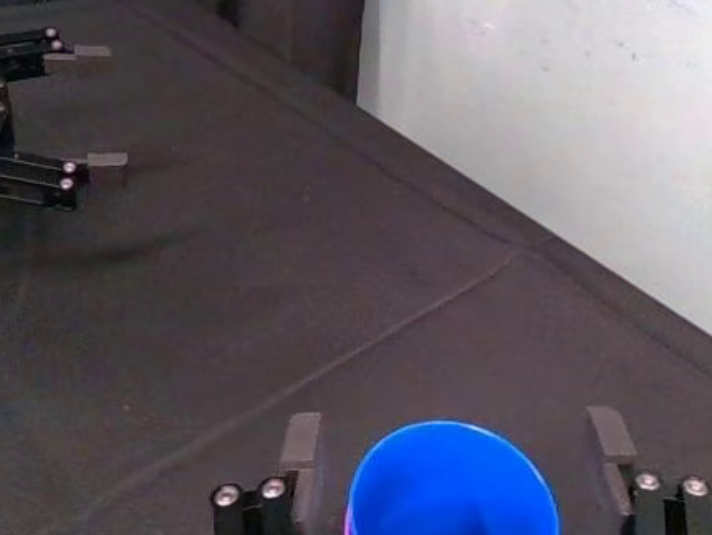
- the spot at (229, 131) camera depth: 54.5 centimetres.
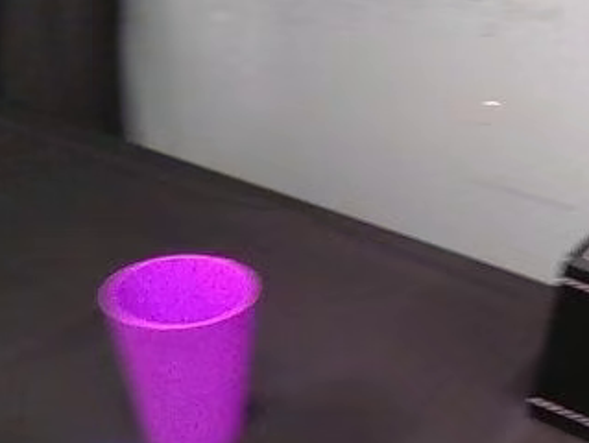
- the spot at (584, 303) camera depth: 32.8 centimetres.
